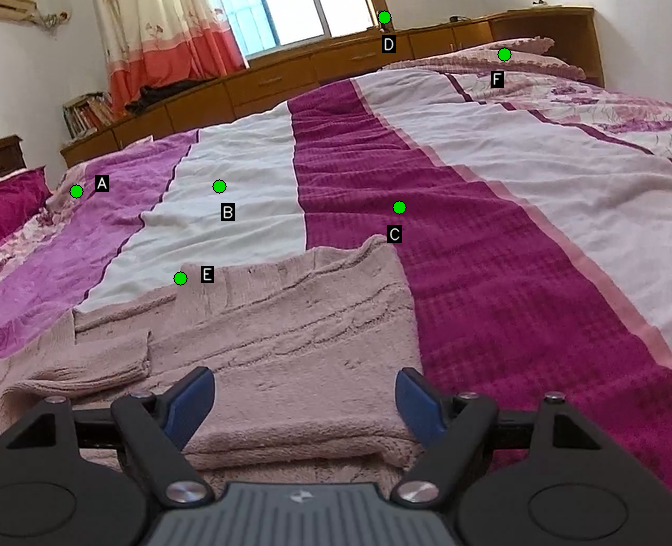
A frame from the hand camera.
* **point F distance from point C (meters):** 0.838
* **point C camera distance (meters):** 0.362
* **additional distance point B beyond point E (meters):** 0.327
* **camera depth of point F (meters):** 0.872
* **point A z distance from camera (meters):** 1.066
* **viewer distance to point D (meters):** 2.194
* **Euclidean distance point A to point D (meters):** 2.172
